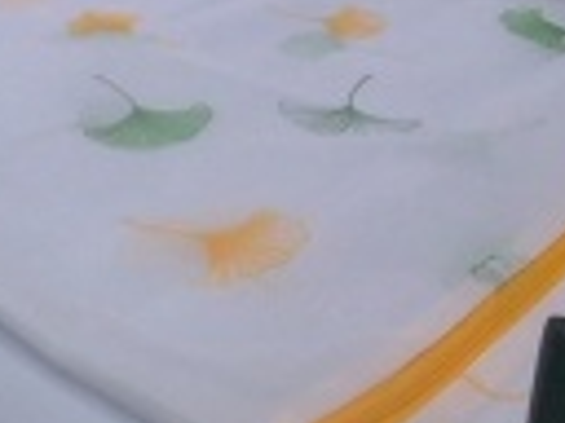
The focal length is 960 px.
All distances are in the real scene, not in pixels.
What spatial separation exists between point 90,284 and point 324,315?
68 mm

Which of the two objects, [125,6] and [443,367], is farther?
[125,6]

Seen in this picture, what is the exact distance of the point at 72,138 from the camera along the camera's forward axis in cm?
36.0

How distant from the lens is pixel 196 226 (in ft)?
1.035

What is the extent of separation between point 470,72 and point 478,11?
88 millimetres

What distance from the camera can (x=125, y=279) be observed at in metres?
0.284

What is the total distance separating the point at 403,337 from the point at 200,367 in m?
0.061

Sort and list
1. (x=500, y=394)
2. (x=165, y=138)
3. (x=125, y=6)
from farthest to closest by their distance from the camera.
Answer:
(x=125, y=6), (x=165, y=138), (x=500, y=394)

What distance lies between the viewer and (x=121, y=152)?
0.357m

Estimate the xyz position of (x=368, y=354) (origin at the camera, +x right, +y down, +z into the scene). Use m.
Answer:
(0.022, 0.039, 0.270)

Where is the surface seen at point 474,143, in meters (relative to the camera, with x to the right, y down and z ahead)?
(0.070, -0.025, 0.397)

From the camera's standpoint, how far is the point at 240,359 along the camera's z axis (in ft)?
0.850

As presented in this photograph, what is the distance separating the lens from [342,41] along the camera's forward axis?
48.3cm

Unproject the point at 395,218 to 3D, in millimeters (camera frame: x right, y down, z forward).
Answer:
(35, 3, 338)

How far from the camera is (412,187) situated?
0.359 metres

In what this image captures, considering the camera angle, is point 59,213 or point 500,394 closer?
point 500,394

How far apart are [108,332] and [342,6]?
1.013ft

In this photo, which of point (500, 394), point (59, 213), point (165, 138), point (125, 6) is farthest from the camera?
point (125, 6)

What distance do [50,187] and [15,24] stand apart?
16.6 centimetres

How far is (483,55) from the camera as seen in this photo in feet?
1.591

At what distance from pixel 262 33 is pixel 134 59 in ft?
0.240

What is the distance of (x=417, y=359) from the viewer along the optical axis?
27.2 centimetres
